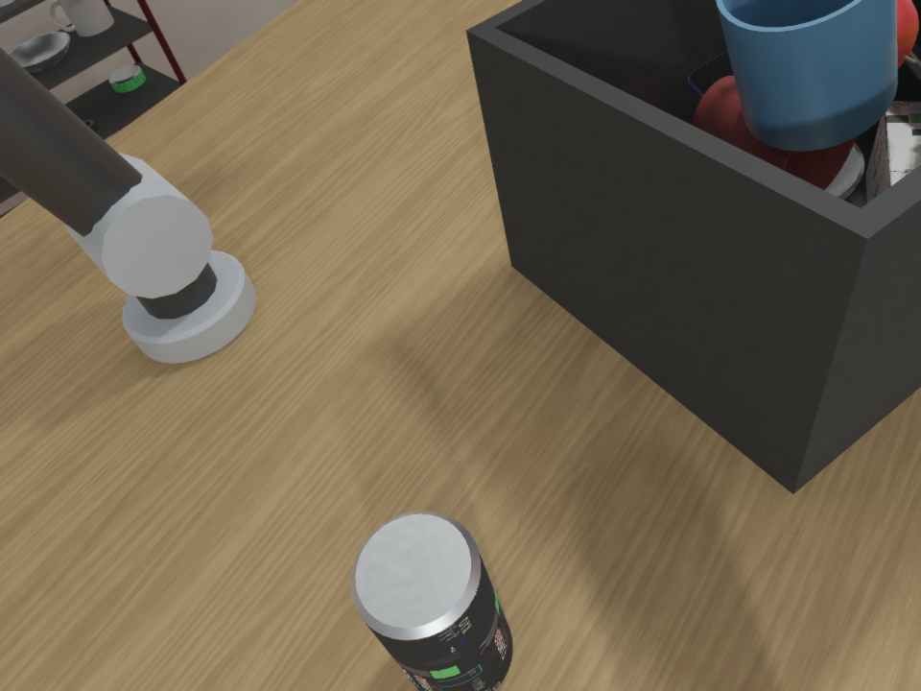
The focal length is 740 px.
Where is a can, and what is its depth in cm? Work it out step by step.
Position in the image: (433, 603)
Edge pixels: (373, 632), (491, 584)
Size in the image = sqrt((491 - 373)^2 + (632 - 584)^2) = 127 px
Physical size: about 6.3 cm
Depth = focal length * physical size / size in the image = 740 * 6.3 / 127 = 36.7 cm
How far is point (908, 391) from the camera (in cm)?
49.6
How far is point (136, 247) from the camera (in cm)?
57.2
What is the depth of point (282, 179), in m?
0.82
